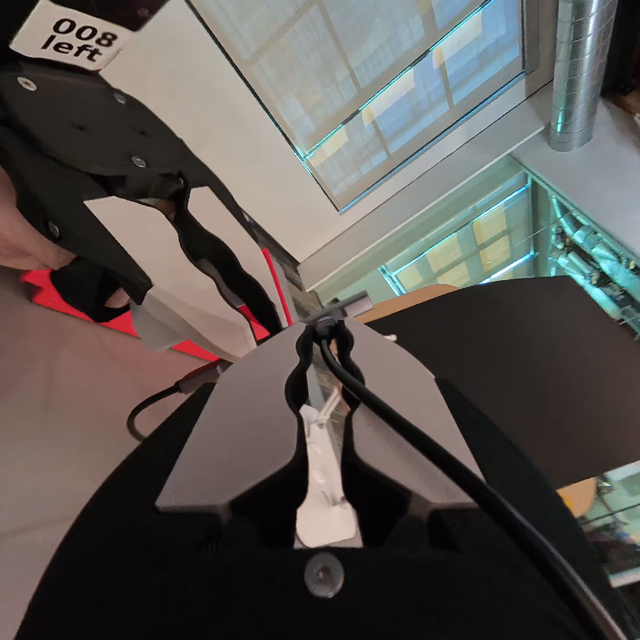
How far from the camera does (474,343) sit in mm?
460

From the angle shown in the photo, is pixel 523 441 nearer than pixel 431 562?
No

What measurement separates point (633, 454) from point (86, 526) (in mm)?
511

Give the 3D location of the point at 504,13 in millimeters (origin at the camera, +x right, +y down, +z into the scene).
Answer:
(1442, -2361, 2740)

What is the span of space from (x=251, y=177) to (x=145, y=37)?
3.533 ft

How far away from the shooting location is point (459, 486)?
0.064 metres

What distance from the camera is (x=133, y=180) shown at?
157 mm

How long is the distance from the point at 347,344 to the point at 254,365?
0.032 meters

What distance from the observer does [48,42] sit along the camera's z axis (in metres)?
0.140

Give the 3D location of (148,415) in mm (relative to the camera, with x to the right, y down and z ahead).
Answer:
(-172, 98, 333)

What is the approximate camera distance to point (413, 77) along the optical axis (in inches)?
114.27

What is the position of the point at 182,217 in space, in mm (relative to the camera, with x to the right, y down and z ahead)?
(-67, -49, 170)

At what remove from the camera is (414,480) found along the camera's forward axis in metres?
0.066

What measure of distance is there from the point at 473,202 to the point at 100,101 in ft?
12.908

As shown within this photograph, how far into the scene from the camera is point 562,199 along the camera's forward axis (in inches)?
112.50

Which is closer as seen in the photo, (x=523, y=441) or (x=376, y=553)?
(x=376, y=553)

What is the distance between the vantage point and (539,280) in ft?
1.757

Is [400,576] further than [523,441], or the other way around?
[523,441]

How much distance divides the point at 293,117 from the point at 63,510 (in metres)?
3.165

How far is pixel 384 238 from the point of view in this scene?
3792 millimetres

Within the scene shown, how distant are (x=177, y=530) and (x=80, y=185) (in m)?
0.135
